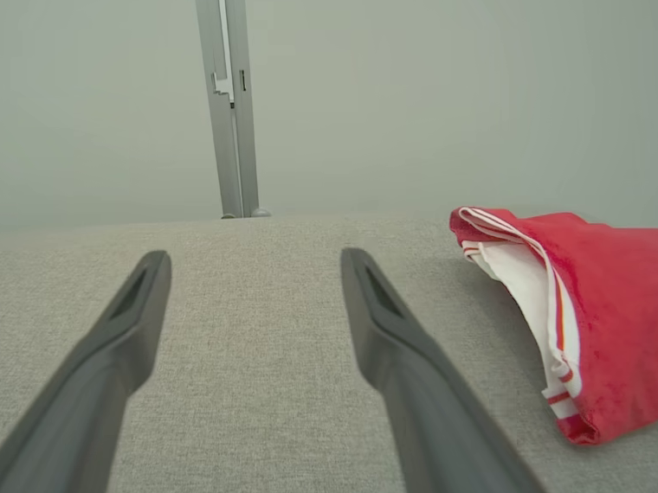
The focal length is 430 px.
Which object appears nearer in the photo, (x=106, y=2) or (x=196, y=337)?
(x=196, y=337)

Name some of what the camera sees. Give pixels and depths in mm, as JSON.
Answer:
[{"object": "garment", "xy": [647, 316], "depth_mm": 282}]

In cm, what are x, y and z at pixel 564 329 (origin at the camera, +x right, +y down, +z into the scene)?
(12.6, 4.5, 26.4)

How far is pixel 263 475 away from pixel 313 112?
20.32 inches

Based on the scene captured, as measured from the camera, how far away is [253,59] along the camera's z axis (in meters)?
0.591

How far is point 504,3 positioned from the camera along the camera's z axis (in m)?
0.596

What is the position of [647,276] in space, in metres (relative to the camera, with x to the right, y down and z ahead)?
(0.194, 0.018, 0.305)

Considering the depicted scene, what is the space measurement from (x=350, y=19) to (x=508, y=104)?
0.840 feet

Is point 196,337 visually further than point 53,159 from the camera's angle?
No

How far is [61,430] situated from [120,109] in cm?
65.1

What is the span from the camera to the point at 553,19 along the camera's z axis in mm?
613

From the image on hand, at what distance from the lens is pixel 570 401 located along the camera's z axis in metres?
0.262

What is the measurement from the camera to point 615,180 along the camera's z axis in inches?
28.18

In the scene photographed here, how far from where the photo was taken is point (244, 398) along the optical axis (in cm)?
26.3

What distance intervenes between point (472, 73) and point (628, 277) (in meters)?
0.418

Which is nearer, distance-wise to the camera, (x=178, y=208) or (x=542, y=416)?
(x=542, y=416)

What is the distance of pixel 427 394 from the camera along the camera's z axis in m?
0.077

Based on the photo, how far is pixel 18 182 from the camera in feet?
2.088
